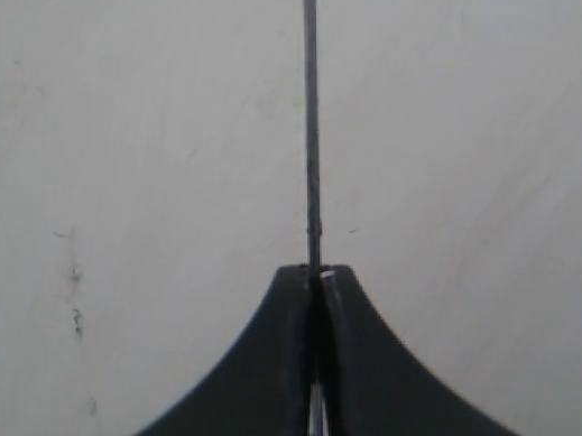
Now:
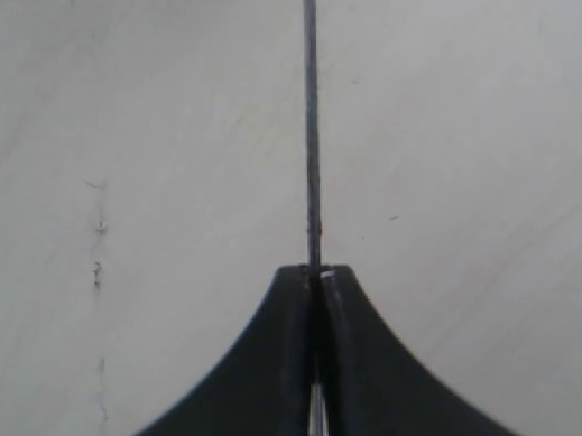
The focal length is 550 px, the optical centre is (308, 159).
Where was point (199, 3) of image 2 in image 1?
[138, 48]
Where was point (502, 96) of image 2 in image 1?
[439, 102]
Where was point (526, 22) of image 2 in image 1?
[451, 29]
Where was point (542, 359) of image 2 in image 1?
[515, 350]
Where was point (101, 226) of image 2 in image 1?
[74, 274]
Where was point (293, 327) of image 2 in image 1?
on the gripper
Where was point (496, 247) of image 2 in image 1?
[454, 246]
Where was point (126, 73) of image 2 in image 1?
[78, 123]
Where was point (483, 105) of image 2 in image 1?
[423, 112]
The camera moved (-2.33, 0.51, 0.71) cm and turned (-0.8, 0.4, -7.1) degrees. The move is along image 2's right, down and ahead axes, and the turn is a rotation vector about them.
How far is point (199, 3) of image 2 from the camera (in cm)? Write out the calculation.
Match in image 1: (138, 48)
Lens distortion: small
Without the rotation = (138, 48) rotated by (0.8, -0.4, 7.1) degrees = (149, 19)
Shift in x = 149 - 199 = -50 px
Pixels from centre = 149 - 308 = -159 px
Depth = (focal length · move right - pixels from centre · move ahead) / shift = (550 · (-2.33) - (-159) · 0.71) / (-50) = (-1281.5 - (-112.89)) / (-50) = -1168.61 / (-50) = 23.4 cm
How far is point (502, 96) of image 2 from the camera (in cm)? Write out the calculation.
Match in image 1: (439, 102)
Lens distortion: small
Without the rotation = (439, 102) rotated by (0.8, -0.4, 7.1) degrees = (442, 111)
Shift in x = 442 - 502 = -60 px
Pixels from centre = 442 - 308 = 134 px
Depth = (focal length · move right - pixels from centre · move ahead) / shift = (550 · (-2.33) - 134 · 0.71) / (-60) = (-1281.5 - 95.14) / (-60) = -1376.64 / (-60) = 22.9 cm
